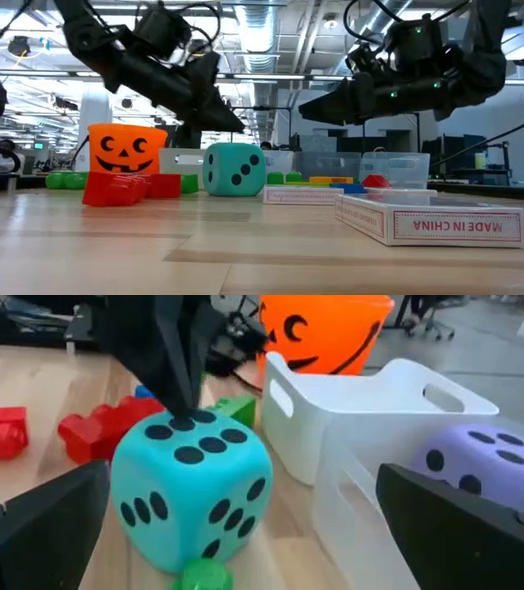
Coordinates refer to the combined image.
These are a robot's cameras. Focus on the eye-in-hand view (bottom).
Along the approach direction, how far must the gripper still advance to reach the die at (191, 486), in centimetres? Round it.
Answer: About 6 centimeters.
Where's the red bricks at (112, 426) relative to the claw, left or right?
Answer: Left.
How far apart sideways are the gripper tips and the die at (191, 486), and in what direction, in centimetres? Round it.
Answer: 2 centimeters left.
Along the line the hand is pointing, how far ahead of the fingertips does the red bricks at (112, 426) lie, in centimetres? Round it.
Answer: About 20 centimeters.
